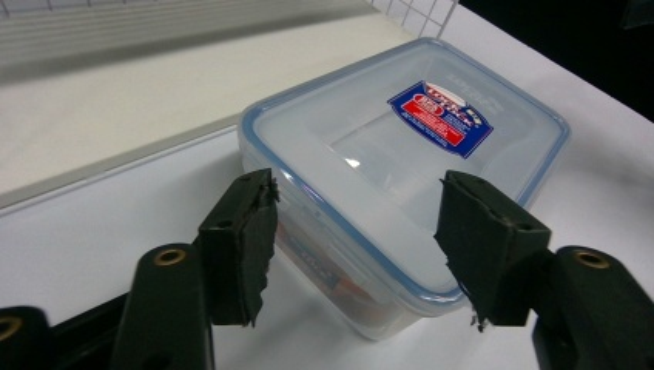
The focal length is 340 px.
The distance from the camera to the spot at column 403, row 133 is 17 centimeters.
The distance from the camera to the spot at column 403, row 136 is 17 centimeters.
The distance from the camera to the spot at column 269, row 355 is 16 centimeters.
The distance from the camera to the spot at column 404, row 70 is 21 centimeters.
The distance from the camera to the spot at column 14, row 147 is 17 centimeters.
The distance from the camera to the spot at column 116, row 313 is 6 centimeters.
